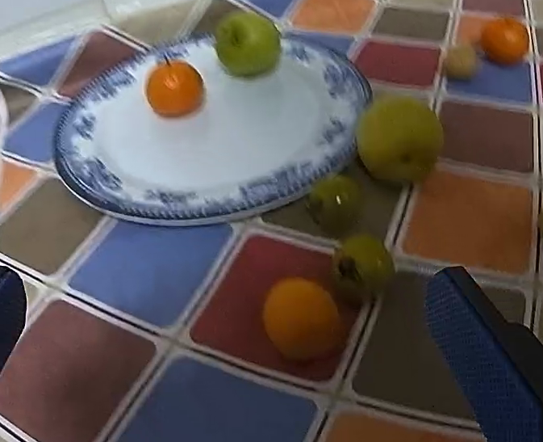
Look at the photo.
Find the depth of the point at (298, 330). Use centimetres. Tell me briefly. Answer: In this image, the depth of the point at (298, 330) is roughly 19.5 cm.
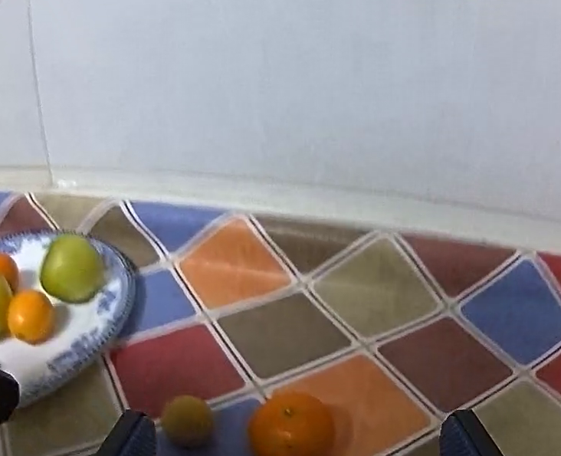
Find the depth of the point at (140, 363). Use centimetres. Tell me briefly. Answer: In this image, the depth of the point at (140, 363) is roughly 27.7 cm.
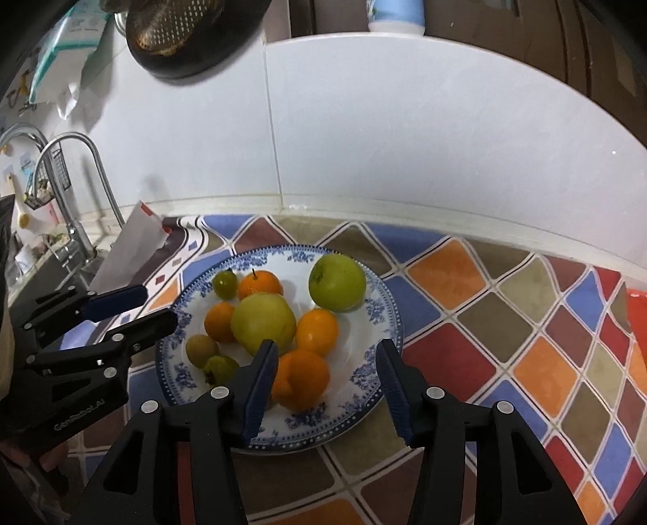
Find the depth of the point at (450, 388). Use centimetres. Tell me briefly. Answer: In this image, the depth of the point at (450, 388) is roughly 16.0 cm.
